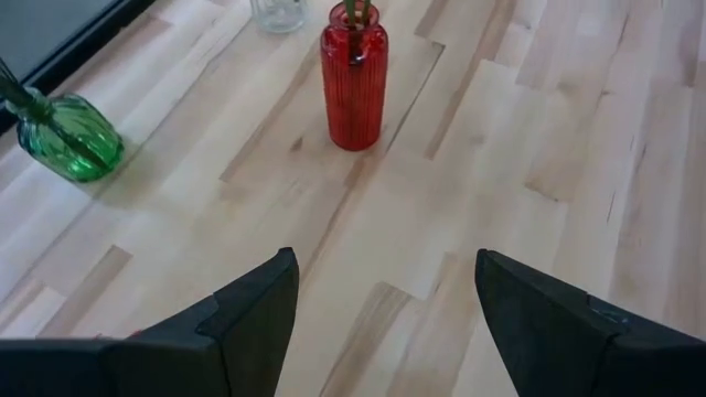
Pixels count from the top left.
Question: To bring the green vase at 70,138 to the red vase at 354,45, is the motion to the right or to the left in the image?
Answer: right

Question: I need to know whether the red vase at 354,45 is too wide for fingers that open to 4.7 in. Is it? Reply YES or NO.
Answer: NO

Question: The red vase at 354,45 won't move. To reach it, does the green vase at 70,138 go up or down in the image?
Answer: up

